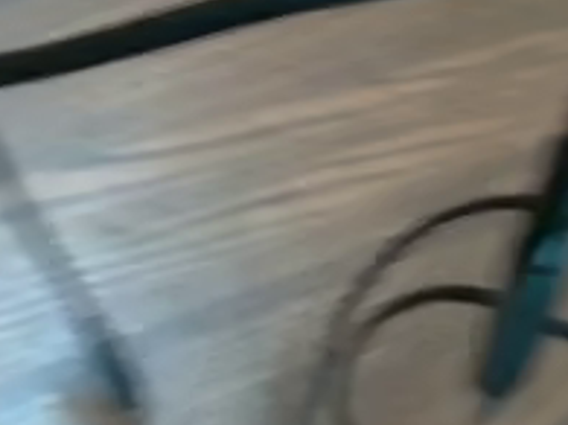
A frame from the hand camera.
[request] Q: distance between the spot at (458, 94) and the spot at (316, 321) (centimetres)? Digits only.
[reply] 14.3
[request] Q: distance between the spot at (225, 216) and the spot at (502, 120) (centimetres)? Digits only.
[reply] 15.7
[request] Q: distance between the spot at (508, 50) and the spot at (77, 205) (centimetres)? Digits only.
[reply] 23.7
